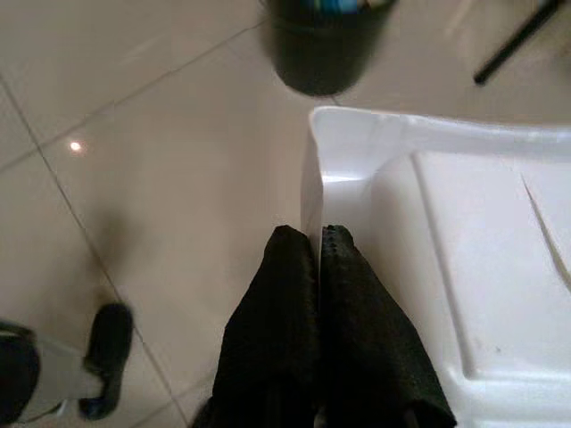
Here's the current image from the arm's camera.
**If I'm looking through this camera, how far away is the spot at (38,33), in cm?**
83.5

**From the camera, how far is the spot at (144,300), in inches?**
26.1

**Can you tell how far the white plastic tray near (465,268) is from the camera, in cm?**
9.2

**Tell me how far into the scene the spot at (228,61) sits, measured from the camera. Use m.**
0.824

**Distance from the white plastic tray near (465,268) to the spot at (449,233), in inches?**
0.4

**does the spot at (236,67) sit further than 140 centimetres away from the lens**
no

